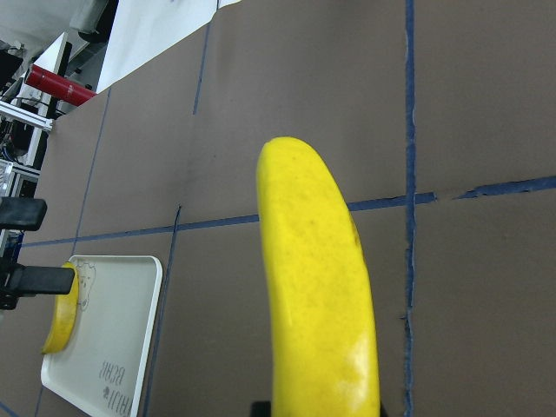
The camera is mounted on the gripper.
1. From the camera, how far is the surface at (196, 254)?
23.8 inches.
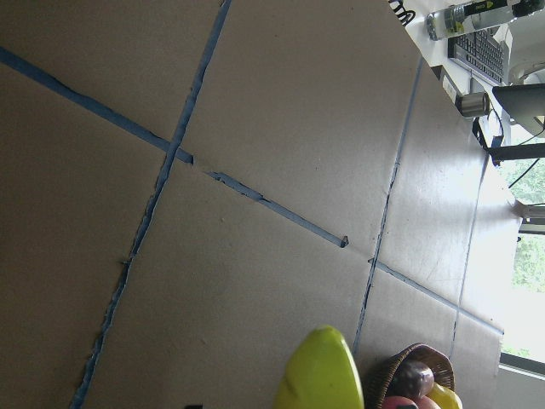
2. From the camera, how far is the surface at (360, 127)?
23.4 inches.
